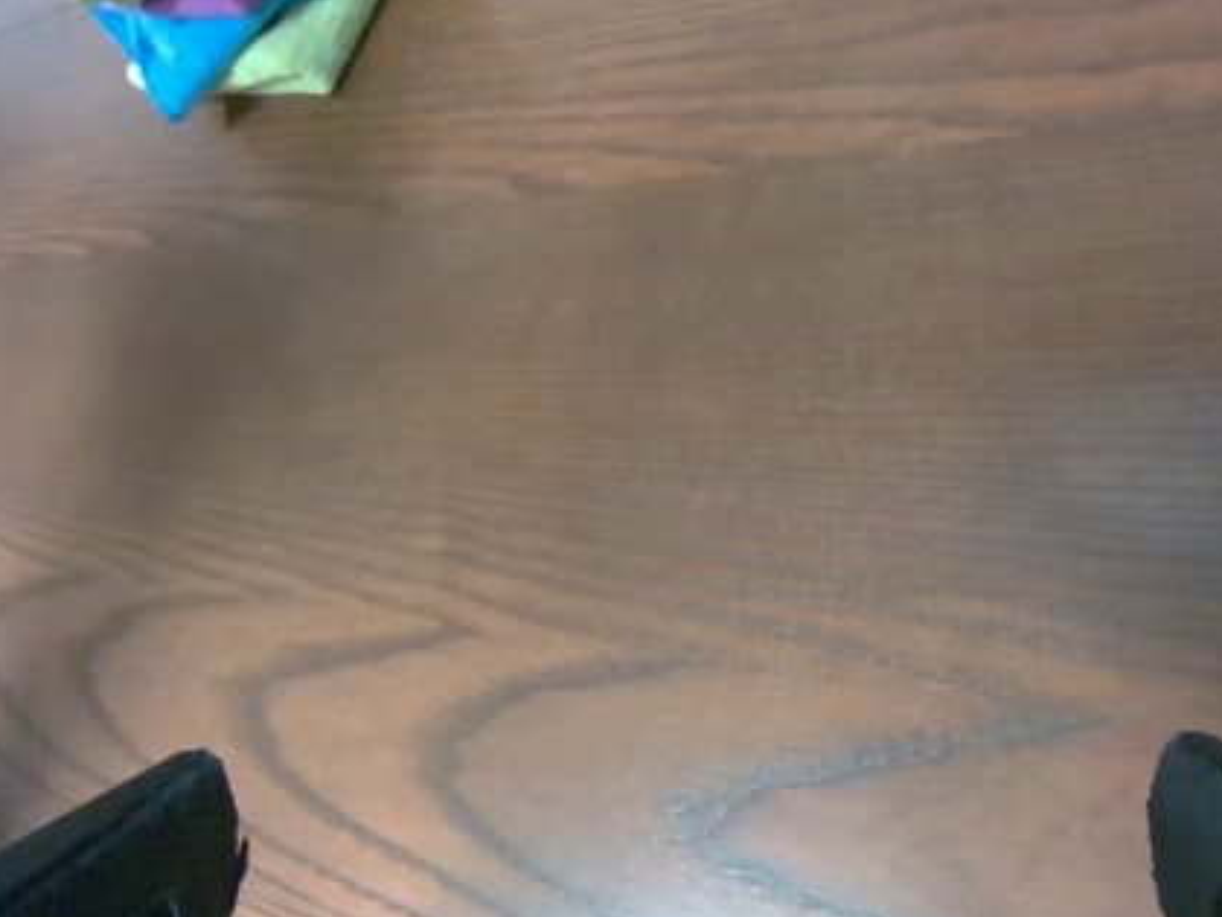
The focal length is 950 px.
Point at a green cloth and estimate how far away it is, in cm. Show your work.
Pixel: (295, 56)
Edge pixels: (297, 7), (345, 65)
Size in pixels = √((345 - 297)² + (65 - 7)²) = 75 px
Physical size ≈ 3.6 cm
Distance from the camera = focal length · physical size / size in pixels = 950 · 3.6 / 75 = 45.6 cm
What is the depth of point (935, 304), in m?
0.289
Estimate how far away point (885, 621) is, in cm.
26.0
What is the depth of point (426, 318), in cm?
38.7
